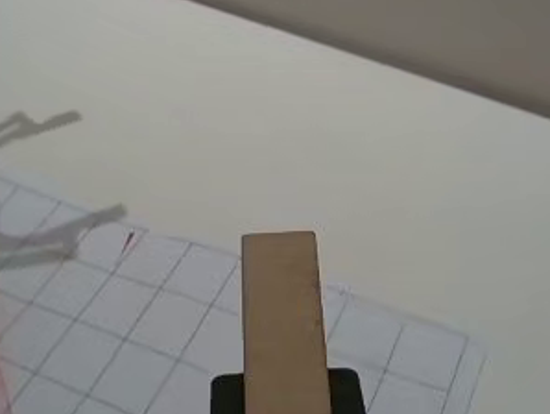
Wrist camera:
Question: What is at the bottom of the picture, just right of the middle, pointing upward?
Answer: It's a flat, tan, wood-like strip rising from a black holder, probably part of the gripper.

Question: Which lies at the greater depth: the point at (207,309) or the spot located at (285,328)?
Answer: point at (207,309)

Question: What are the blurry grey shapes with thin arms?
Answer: Shadows

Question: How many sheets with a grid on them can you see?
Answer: There is one sheet with a grid on it.

